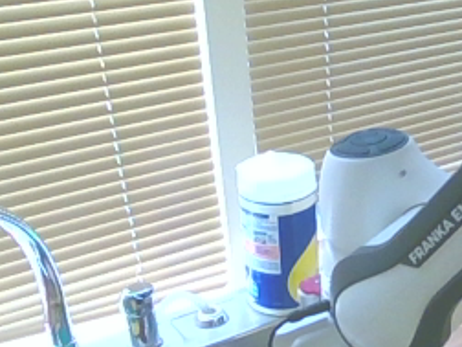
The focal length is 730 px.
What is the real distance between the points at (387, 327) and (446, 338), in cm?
4.2
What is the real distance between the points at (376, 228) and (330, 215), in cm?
4.2
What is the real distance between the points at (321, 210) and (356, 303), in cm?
12.6
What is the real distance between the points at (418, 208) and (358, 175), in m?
0.057
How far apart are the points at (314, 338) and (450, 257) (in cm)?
22.8
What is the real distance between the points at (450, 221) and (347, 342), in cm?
26.3
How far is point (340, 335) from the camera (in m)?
0.691
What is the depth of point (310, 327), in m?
0.686
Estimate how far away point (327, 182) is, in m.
0.621
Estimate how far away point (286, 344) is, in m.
0.677
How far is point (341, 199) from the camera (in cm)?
61.3
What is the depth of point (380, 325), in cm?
52.7
